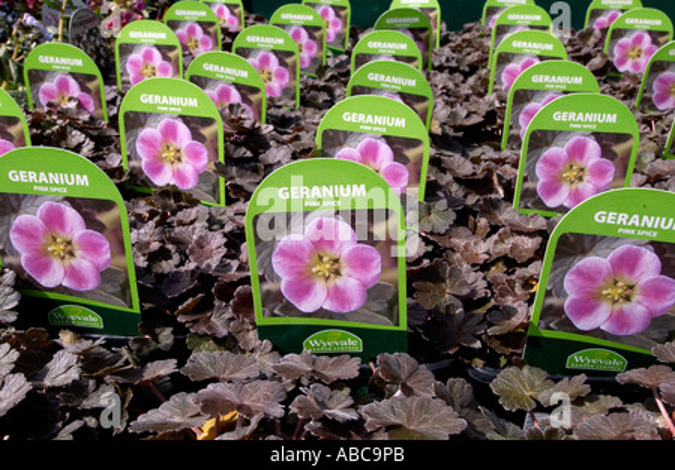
Operator: Quick one: is the geranium plant label at 327,260 under 1.2 inches wide?
(a) No (b) Yes
Robot: a
Operator: Work out how far the geranium plant label at 327,260 is from the camera's viewpoint.
(a) 18.4 inches (b) 39.2 inches
Robot: a
